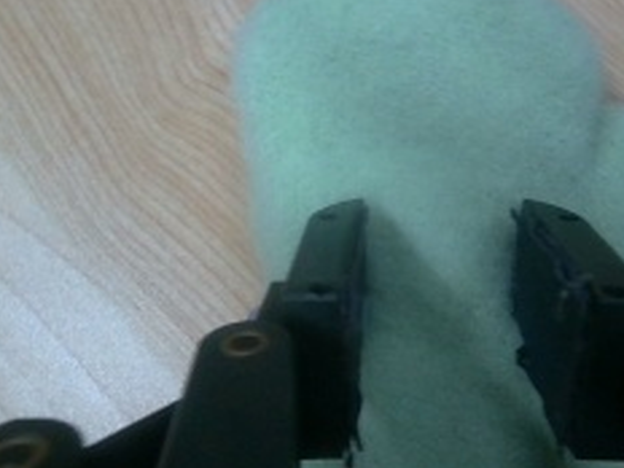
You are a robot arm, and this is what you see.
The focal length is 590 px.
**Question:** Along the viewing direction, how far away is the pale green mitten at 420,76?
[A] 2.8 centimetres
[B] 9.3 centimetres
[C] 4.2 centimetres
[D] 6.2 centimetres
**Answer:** B

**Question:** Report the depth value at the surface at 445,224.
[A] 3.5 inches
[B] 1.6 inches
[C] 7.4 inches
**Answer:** A

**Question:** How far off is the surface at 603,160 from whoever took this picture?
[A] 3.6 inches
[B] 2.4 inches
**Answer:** A

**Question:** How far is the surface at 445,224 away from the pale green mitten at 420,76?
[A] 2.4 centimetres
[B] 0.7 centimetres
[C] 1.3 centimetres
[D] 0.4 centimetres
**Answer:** A

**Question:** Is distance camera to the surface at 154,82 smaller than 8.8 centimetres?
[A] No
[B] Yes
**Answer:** A

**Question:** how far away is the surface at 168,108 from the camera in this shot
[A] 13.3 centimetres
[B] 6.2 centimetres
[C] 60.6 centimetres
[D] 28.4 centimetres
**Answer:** A

